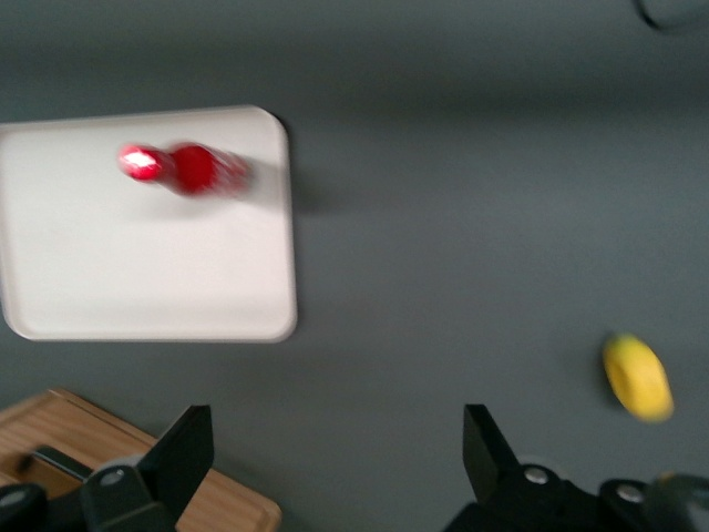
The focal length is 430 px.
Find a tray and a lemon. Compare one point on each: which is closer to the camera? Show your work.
Tray: pixel (134, 266), depth ~ 52.7 cm
Lemon: pixel (637, 378), depth ~ 43.4 cm
Depths: 43.4 < 52.7
Closer: lemon
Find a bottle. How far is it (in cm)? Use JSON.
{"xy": [185, 170], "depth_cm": 37.3}
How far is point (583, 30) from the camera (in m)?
0.45
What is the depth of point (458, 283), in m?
0.49
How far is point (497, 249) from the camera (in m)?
0.49
